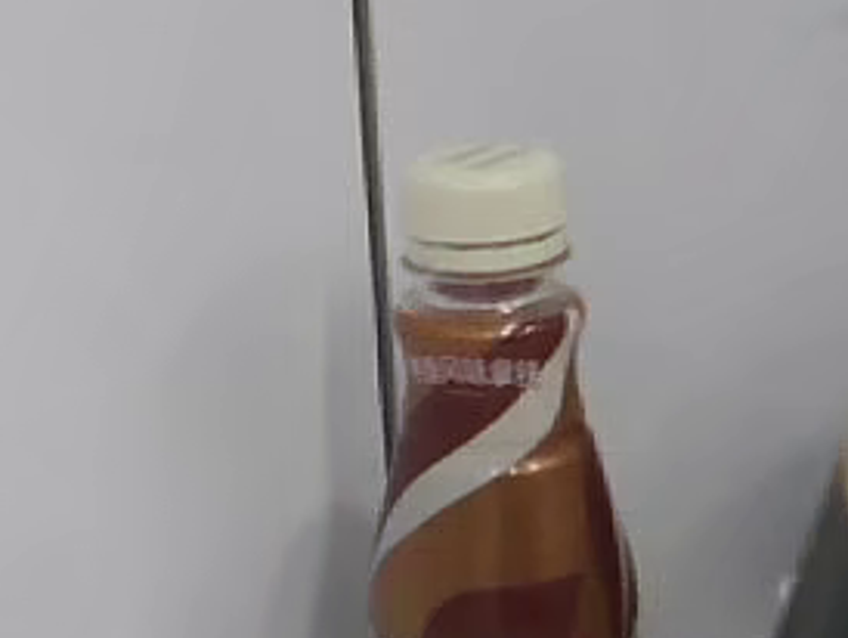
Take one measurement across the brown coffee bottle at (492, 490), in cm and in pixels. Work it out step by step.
Real size ~ 4.4 cm
Opposite edges: (388, 490), (608, 490)
Size in pixels = 608 - 388 = 220 px
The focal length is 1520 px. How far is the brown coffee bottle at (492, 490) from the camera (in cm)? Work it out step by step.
Distance from the camera = focal length * real size / size in pixels = 1520 * 4.4 / 220 = 30.4 cm
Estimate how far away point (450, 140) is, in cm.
35.6
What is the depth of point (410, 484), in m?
0.305
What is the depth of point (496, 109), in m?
0.356
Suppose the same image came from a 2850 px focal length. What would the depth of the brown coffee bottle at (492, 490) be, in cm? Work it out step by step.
Distance from the camera = focal length * real size / size in pixels = 2850 * 4.4 / 220 = 57.0 cm
